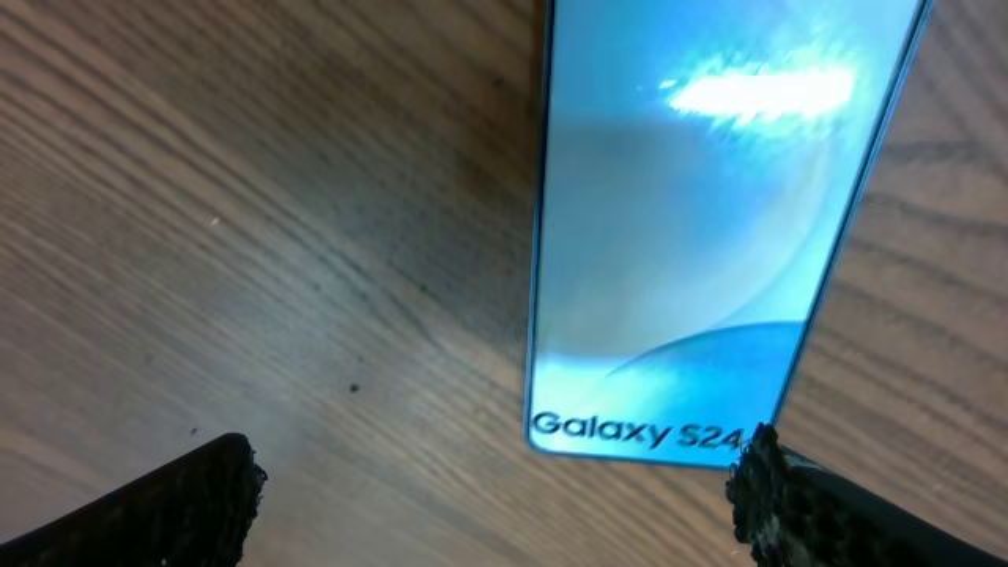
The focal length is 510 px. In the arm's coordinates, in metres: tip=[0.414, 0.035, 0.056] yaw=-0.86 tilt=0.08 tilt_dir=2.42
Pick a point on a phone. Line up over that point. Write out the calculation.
Phone: at (718, 101)
Spot straight below the gripper: (519, 302)
Gap right in the image ≈ 0.044 m
Gap up in the image ≈ 0.059 m
Image right, in the arm's axes = (cos(yaw), sin(yaw)) = (cos(-0.86), sin(-0.86)) = (0.652, -0.758)
Image up, in the arm's axes = (-sin(yaw), cos(yaw)) = (0.758, 0.652)
Move = gap right × image right + gap up × image up = 0.044 × (0.652, -0.758) + 0.059 × (0.758, 0.652) = (0.073, 0.005) m
Target = tip + move = (0.414, 0.035) + (0.073, 0.005) = (0.487, 0.040) m
Length of the move = √(0.073² + 0.005²) = 0.073 m
Lined up before the move (within 0.02 m)? 0.073 ≥ 0.02, so no
